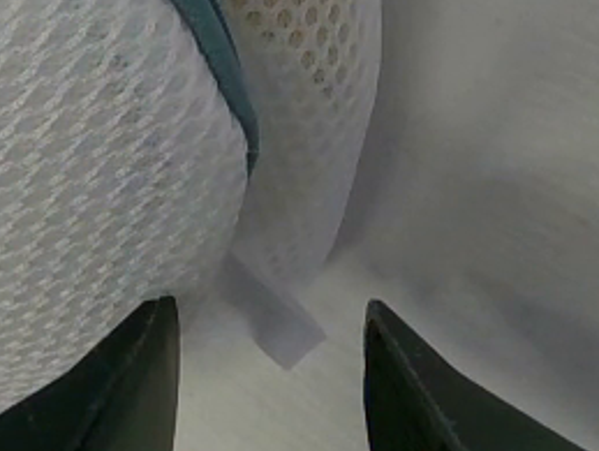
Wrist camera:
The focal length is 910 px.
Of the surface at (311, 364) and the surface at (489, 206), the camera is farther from the surface at (311, 364).
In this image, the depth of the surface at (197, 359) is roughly 22.7 centimeters.
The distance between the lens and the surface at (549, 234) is 16.7 centimeters.
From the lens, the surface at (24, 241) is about 12.7 centimeters away.
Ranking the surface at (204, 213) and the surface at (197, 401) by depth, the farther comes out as the surface at (197, 401).
